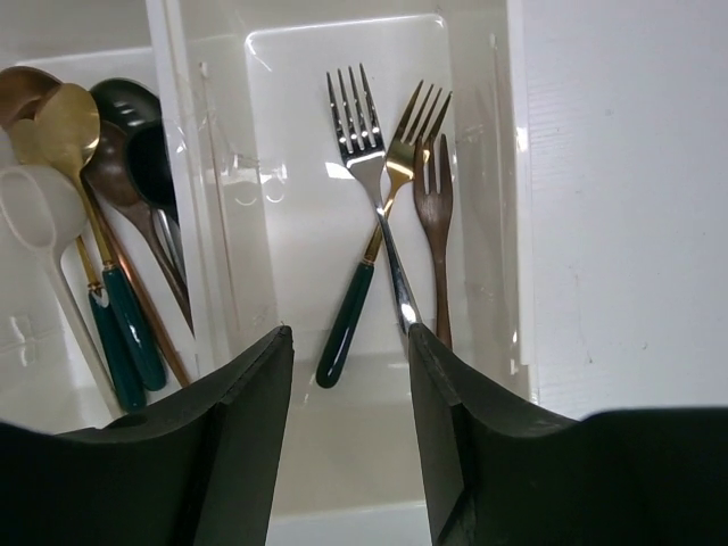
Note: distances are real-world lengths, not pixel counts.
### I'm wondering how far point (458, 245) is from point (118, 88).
They're about 8.2 in apart.

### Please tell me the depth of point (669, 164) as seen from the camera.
The camera is 11.0 in from point (669, 164).

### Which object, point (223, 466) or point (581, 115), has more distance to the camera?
The more distant is point (581, 115).

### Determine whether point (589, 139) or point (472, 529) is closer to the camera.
Point (472, 529), it seems.

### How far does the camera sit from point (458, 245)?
Around 11.0 in.

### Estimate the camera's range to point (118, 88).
Approximately 9.3 in.

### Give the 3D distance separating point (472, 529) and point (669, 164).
Straight line: 11.6 in.

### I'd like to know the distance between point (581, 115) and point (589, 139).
Roughly 0.6 in.

